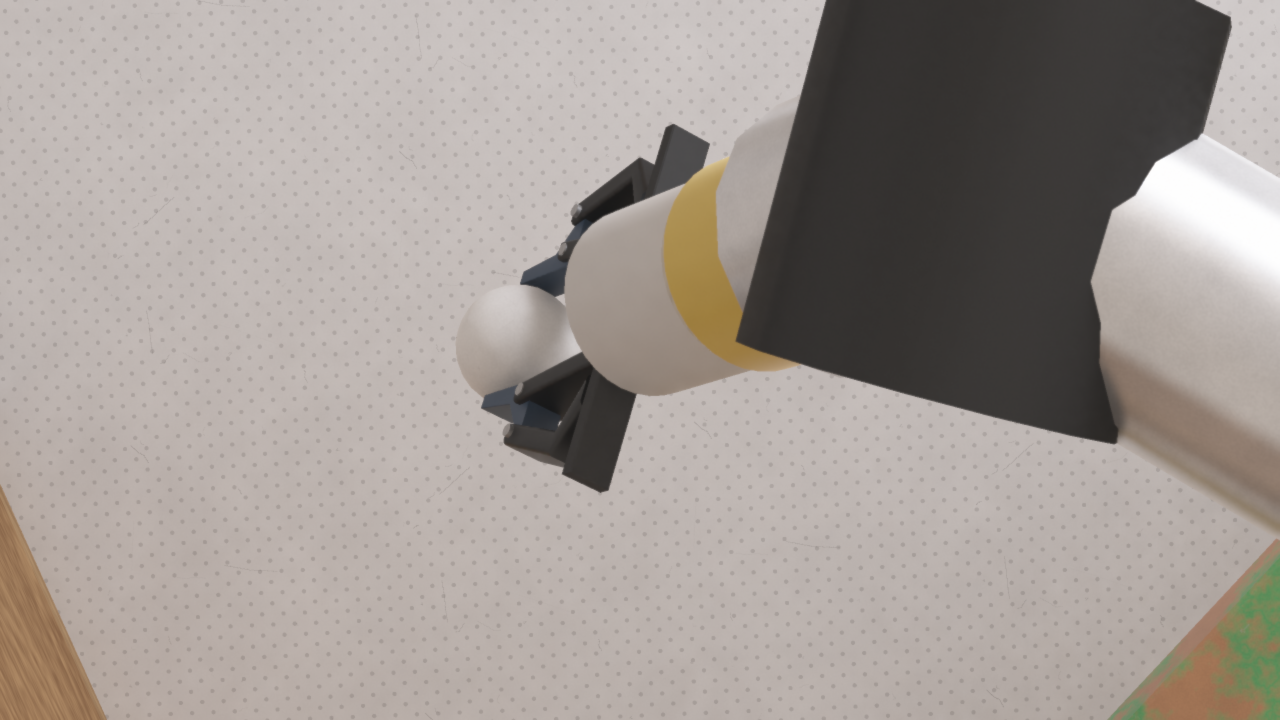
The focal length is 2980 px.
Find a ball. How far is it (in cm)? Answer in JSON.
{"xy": [512, 337], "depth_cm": 100.7}
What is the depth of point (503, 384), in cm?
101.2
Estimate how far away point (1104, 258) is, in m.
0.772
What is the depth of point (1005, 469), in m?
1.937
